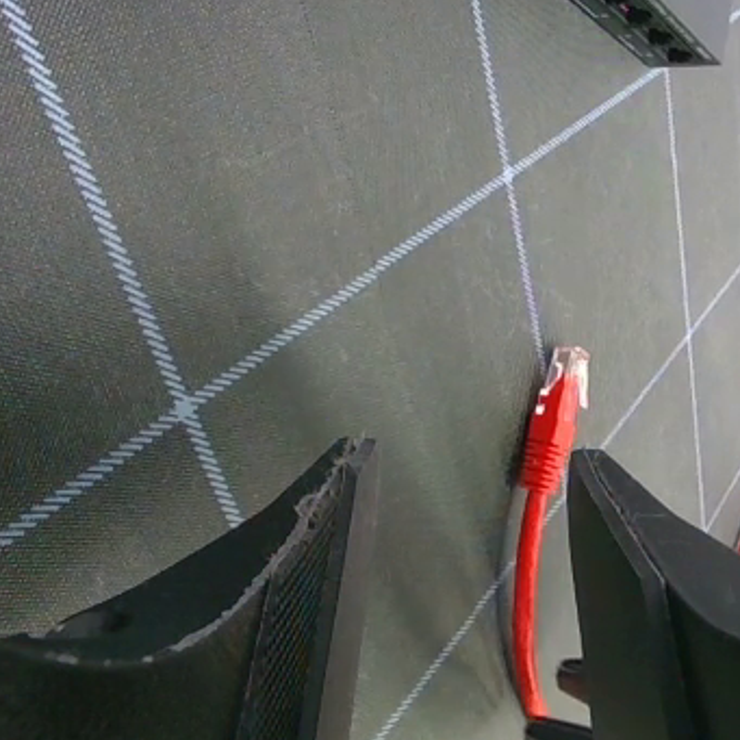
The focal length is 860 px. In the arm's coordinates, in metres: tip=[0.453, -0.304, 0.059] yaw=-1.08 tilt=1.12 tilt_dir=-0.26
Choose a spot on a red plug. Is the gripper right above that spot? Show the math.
Red plug: at (552, 432)
Spot straight below the gripper: (298, 426)
Offset right in the picture ≈ 0.090 m
Offset up in the picture ≈ -0.019 m
Picture right, in the arm's axes = (cos(yaw), sin(yaw)) = (cos(-1.08), sin(-1.08)) = (0.471, -0.882)
Picture up, in the arm's axes = (-sin(yaw), cos(yaw)) = (0.882, 0.471)
Move = offset right × picture right + offset up × picture up = 0.090 × (0.471, -0.882) + (-0.019) × (0.882, 0.471) = (0.026, -0.088) m
Goal = tip + move = (0.453, -0.304) + (0.026, -0.088) = (0.479, -0.392) m
Distance to move = √(0.026² + (-0.088)²) = 0.092 m
Lined up (within 0.02 m)? 0.092 ≥ 0.02, so no
